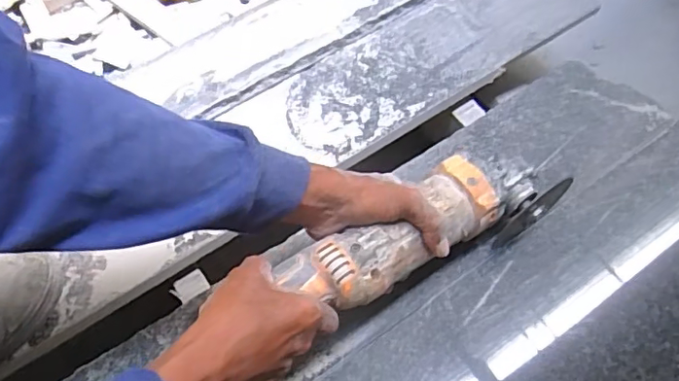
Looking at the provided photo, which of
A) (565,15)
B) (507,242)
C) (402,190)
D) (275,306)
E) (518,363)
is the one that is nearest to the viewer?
(275,306)

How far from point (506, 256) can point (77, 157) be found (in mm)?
412

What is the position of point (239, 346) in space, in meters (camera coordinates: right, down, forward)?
(-0.065, 0.101, 0.358)

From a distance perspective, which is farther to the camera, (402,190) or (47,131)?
(402,190)

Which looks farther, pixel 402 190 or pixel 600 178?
pixel 600 178

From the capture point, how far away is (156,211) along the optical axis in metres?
0.361

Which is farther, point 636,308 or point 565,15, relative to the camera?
point 565,15

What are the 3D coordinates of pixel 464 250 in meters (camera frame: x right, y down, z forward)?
(0.127, 0.061, 0.562)

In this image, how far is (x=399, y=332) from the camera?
1.734 feet

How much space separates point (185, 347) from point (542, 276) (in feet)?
1.192

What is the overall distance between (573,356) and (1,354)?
1.739ft

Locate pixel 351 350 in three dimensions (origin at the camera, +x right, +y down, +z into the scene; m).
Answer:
(0.012, 0.152, 0.523)

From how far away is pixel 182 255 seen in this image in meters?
0.582

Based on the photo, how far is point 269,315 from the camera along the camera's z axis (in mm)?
384

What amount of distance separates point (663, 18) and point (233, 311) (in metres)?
0.865

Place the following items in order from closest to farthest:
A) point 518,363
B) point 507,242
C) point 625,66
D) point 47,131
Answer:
1. point 47,131
2. point 518,363
3. point 507,242
4. point 625,66

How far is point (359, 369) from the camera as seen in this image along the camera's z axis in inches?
20.30

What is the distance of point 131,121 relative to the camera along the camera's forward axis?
34.0 cm

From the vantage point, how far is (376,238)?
45.6 cm

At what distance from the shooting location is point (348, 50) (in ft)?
2.302

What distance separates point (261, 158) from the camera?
1.324 ft

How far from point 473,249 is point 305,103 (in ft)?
0.864

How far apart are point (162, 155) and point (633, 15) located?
852 mm
